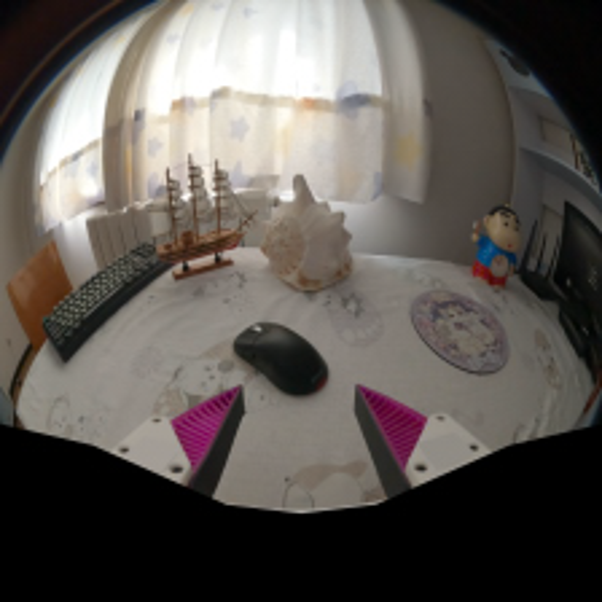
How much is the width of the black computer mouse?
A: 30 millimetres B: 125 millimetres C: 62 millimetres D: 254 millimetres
C
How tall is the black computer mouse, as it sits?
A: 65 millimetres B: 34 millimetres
B
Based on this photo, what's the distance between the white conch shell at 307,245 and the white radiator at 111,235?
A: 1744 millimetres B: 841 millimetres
B
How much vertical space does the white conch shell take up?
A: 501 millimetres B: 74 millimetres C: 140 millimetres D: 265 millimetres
C
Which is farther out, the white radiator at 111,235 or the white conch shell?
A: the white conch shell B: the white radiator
B
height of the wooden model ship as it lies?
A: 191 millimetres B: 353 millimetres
A
